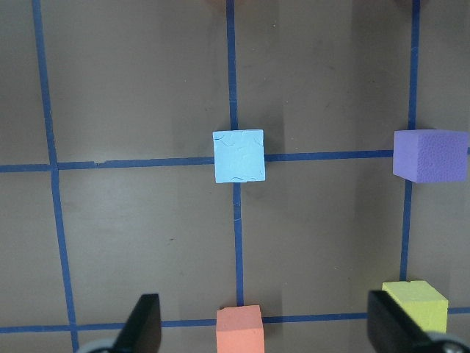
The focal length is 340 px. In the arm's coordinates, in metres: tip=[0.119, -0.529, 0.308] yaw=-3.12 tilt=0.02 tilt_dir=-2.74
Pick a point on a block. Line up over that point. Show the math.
Block: at (239, 148)
Where the gripper would land: (241, 195)
Gap right in the picture: about -0.005 m
Gap up in the picture: about 0.065 m
Picture right, in the arm's axes = (cos(yaw), sin(yaw)) = (cos(-3.12), sin(-3.12)) = (-1.000, -0.022)
Picture up, in the arm's axes = (-sin(yaw), cos(yaw)) = (0.022, -1.000)
Move = gap right * picture right + gap up * picture up = -0.005 * (-1.000, -0.022) + 0.065 * (0.022, -1.000) = (0.006, -0.065) m
Target = tip + move = (0.119, -0.529) + (0.006, -0.065) = (0.125, -0.594) m
Distance to move = sqrt(0.006^2 + (-0.065)^2) = 0.065 m
Lined up before the move (within 0.02 m)? 0.065 >= 0.02, so no
